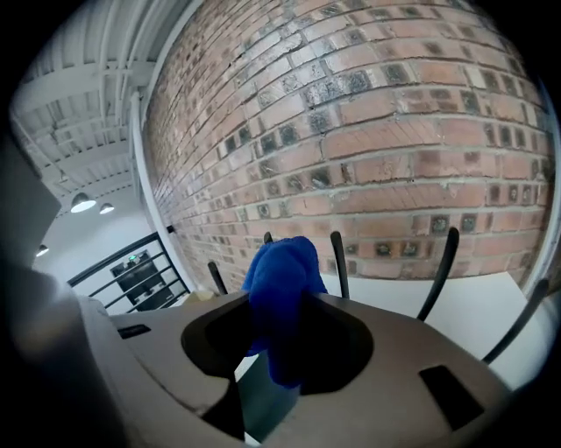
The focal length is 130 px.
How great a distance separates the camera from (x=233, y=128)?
35.9 cm

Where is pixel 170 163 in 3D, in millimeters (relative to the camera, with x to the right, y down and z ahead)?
(-791, -434, 738)

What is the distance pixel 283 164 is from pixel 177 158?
2.523ft

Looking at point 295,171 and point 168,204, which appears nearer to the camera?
point 295,171

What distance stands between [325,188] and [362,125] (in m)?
0.155

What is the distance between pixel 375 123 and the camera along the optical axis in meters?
0.184

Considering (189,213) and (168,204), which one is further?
(168,204)

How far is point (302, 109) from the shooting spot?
24.3 cm

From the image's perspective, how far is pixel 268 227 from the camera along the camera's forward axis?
435mm

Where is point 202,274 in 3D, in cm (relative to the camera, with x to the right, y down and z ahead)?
(-80.4, 52.9, 120.5)

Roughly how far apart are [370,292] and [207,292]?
1.368 metres

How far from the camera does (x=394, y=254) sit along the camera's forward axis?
0.251m

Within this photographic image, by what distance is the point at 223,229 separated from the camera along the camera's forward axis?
603 millimetres

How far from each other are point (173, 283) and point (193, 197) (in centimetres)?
126.6

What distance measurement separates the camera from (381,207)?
9.39 inches

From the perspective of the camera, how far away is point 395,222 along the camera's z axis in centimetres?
23.1

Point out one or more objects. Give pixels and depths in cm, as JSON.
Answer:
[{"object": "cloth", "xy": [281, 288], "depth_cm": 8.0}]
